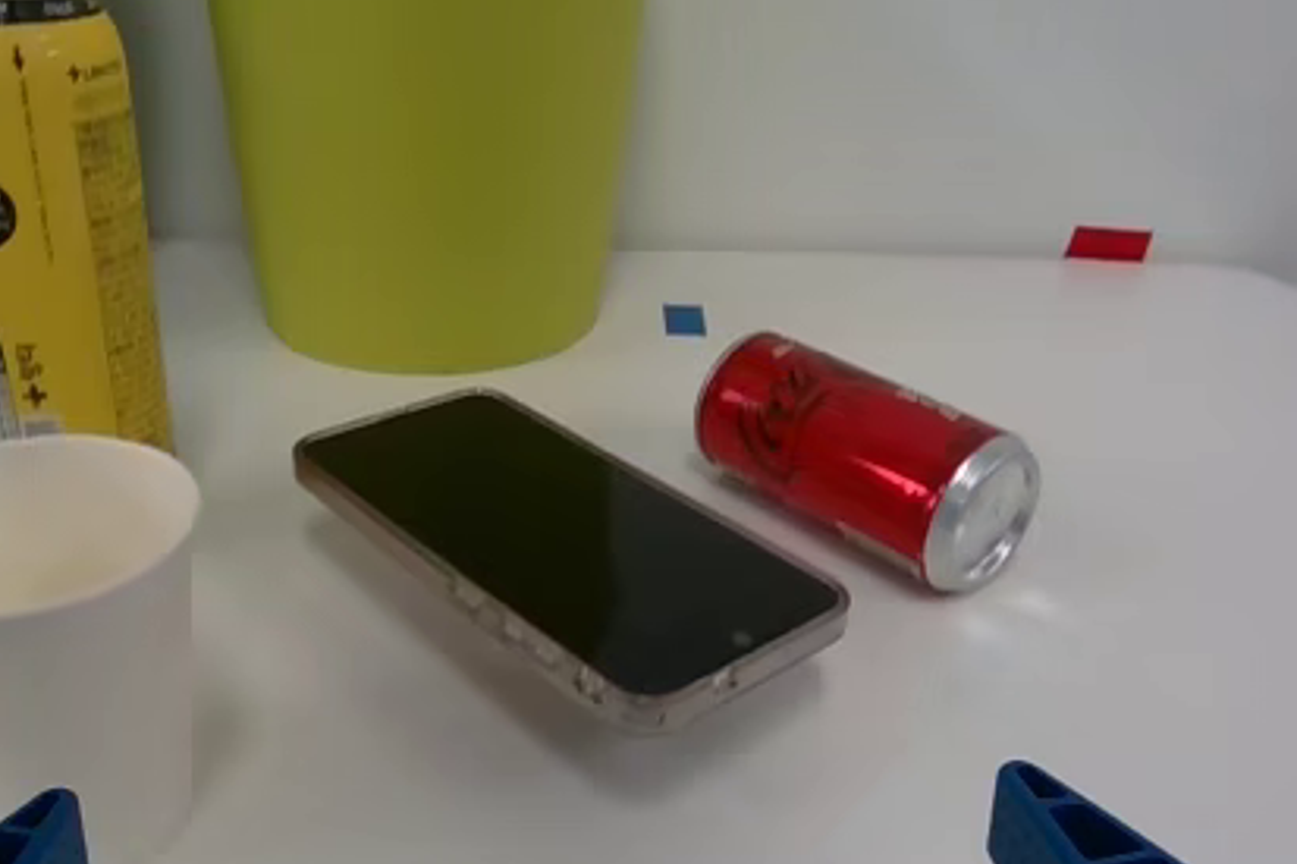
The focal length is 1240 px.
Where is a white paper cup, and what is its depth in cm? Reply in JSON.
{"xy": [26, 639], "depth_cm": 23.1}
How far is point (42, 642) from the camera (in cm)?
23.3
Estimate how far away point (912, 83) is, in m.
0.634
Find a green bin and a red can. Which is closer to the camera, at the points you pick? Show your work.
Green bin: at (419, 51), depth ≈ 45.2 cm
Red can: at (868, 453), depth ≈ 38.0 cm
Compare the depths: 38.0 < 45.2
Closer to the camera: red can
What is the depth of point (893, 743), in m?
0.325
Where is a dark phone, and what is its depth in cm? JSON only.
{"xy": [566, 554], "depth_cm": 33.0}
